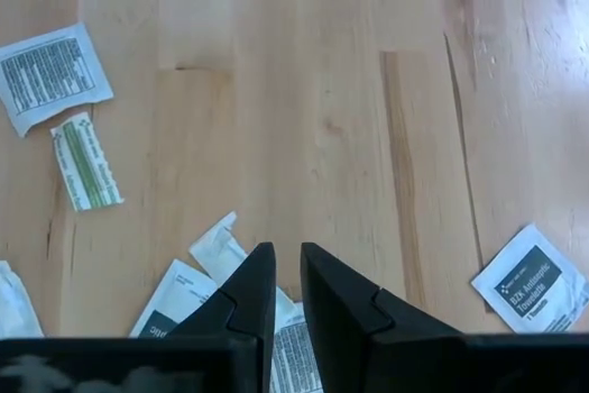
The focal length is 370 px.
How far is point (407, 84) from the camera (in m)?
0.216
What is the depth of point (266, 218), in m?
0.194
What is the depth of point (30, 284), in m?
0.178
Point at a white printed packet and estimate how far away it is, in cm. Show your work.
Pixel: (46, 73)
Edges: (0, 97), (96, 56)
Size in the image = sqrt((96 - 0)^2 + (97 - 56)^2) = 104 px
True size: about 5.5 cm
Depth = focal length * true size / size in the image = 370 * 5.5 / 104 = 19.6 cm
